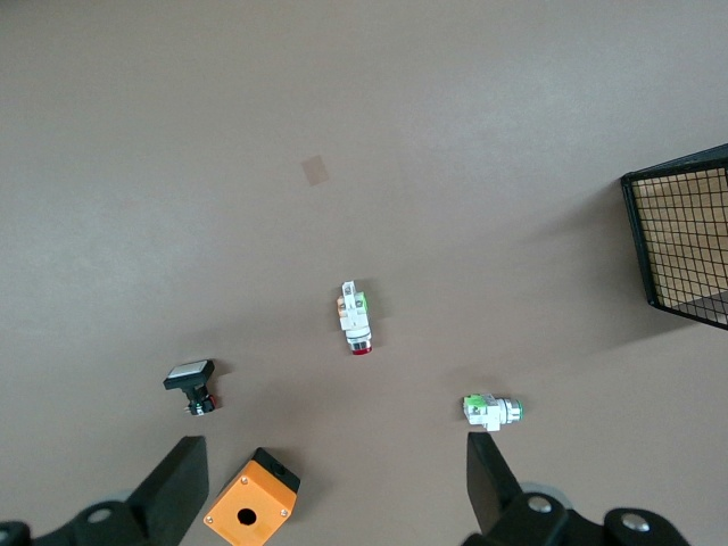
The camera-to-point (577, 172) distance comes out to 49.6 centimetres.
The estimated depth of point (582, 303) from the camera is 51.7 centimetres.
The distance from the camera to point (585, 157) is 49.3 centimetres.
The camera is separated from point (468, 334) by 52.5 centimetres.
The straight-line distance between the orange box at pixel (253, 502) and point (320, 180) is 37.1 centimetres.
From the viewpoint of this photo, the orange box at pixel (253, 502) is 49.3 centimetres away.
